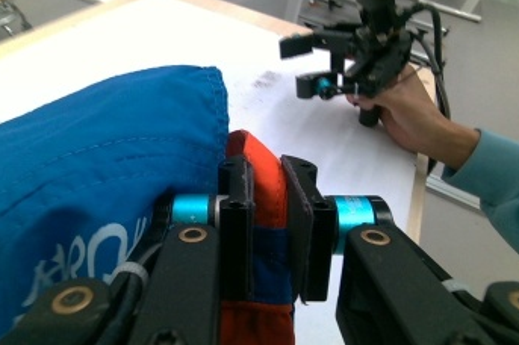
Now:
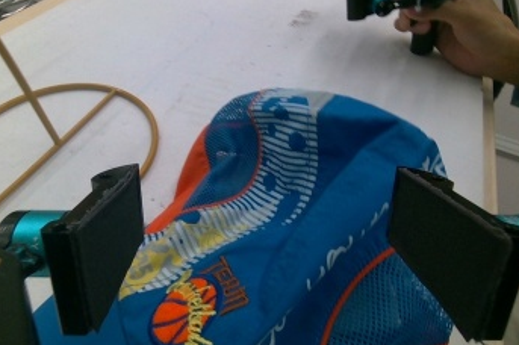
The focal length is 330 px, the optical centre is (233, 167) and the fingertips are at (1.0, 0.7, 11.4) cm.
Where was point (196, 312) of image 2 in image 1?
out of view
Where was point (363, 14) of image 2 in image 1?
[310, 94]
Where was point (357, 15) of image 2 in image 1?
[305, 95]
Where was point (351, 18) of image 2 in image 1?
[300, 96]
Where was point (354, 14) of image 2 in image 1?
[302, 93]
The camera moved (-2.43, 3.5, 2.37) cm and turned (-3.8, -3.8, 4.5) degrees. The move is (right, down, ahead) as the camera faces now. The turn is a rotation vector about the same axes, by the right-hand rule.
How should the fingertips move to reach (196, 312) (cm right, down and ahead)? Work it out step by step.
In image 1: out of view, so can't triangulate
Depth by eye ≈ 16.5 cm
Right of the camera = (x - centre x) · depth / focal length = (196 - 233) · 16.5 / 330 = -1.9 cm
Down from the camera = (y - centre y) · depth / focal length = (312 - 167) · 16.5 / 330 = 7.2 cm
From the fingertips = (right, down, depth) - fingertips = (-1.9, 7.2, 16.5) - (1.0, 0.7, 11.4) = (-2.9, 6.5, 5.1) cm
Would closing now pinch that exact spot? no
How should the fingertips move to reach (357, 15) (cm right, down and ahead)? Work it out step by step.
In image 1: (305, 95)
Lens distortion: small
Corrected for the turn = (305, 95) rotated by (3.8, 3.8, -4.5) degrees = (323, 64)
Shift in y = 64 - 15 = 49 px
Pixels from centre = 64 - 167 = -103 px
Depth = (focal length · move down - pixels from centre · move ahead) / shift = (330 · 3.5 - (-103) · 2.37) / 49 = (1155 - (-244.11)) / 49 = 1399.11 / 49 = 28.6 cm
Right of the camera ≈ 10.9 cm
Down from the camera ≈ -13.3 cm
From the fingertips = (right, down, depth) - fingertips = (10.9, -13.3, 28.6) - (1.0, 0.7, 11.4) = (9.9, -14.0, 17.2) cm
Would closing now pinch that exact spot? no
